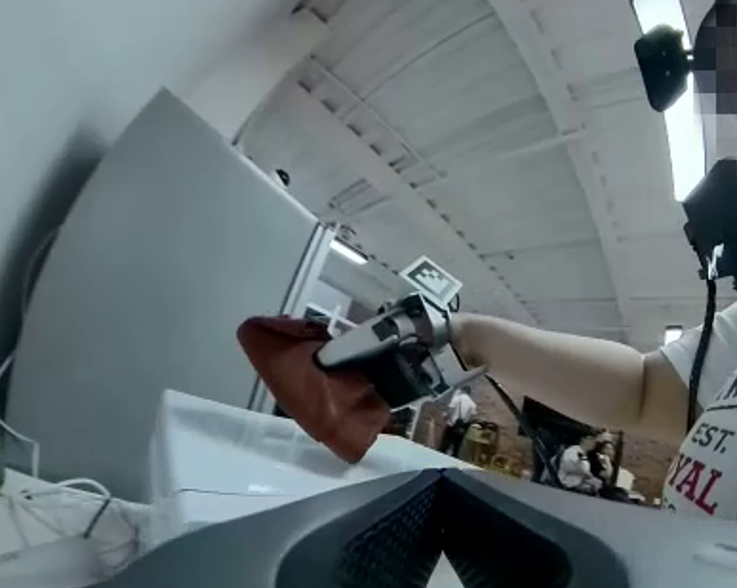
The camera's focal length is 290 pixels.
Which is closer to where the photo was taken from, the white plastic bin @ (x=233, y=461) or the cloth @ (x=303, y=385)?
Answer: The white plastic bin
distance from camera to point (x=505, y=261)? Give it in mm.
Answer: Around 3130 mm
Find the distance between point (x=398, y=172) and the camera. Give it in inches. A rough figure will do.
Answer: Around 101 in
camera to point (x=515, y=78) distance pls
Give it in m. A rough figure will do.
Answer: Around 1.39 m
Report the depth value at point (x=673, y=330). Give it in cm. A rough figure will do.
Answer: Around 206 cm
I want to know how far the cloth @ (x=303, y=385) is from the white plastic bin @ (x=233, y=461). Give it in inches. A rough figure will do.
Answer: Around 3 in
